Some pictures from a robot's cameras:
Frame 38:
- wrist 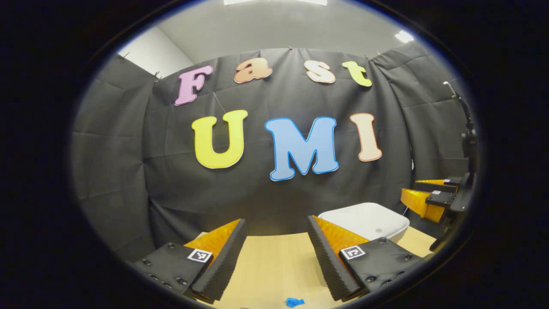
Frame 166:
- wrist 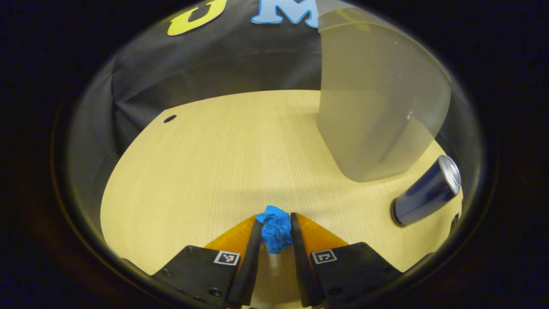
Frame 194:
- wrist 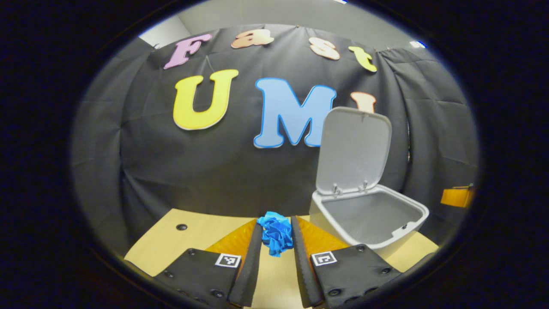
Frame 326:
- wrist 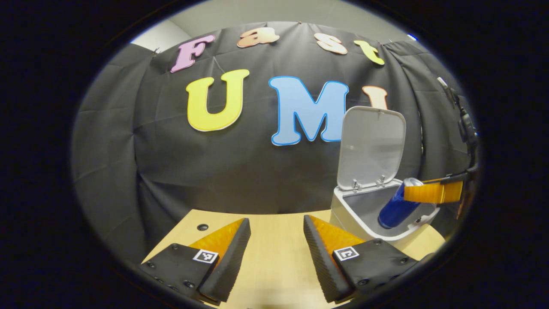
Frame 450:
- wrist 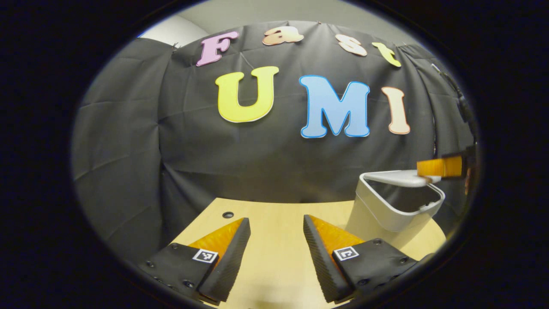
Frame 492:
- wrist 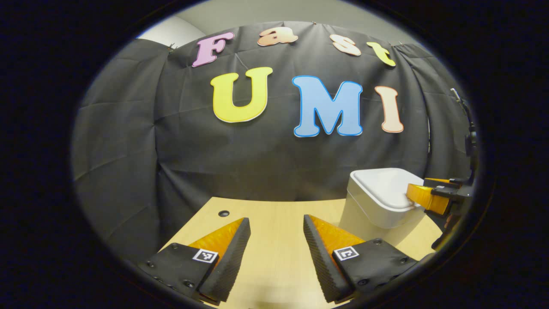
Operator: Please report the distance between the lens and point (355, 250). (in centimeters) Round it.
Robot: about 6 cm
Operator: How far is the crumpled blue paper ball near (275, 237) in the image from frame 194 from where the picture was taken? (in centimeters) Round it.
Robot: about 10 cm
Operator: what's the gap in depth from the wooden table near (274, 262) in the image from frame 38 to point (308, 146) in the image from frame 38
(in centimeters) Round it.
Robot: about 22 cm
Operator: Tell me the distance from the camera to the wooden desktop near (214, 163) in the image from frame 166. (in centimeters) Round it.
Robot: about 22 cm
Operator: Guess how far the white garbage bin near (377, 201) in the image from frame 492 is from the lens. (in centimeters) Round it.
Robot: about 19 cm
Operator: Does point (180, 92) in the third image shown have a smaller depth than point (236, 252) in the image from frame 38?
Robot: no
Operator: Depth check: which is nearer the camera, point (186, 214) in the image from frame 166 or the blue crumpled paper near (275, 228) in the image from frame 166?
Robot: the blue crumpled paper near (275, 228) in the image from frame 166
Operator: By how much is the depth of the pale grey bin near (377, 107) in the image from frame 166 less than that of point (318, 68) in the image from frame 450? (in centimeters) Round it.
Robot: 42 cm
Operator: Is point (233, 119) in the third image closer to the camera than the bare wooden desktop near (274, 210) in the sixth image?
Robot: yes
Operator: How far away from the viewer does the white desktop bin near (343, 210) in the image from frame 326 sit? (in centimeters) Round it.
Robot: about 21 cm
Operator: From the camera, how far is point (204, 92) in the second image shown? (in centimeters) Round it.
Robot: about 48 cm
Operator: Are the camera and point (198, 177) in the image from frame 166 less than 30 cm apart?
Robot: yes
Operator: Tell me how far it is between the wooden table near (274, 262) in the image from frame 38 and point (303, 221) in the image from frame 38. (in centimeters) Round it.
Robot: about 27 cm
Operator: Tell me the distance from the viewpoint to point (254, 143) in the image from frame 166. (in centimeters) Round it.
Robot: about 25 cm
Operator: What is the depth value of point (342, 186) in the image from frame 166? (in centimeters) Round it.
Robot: about 18 cm
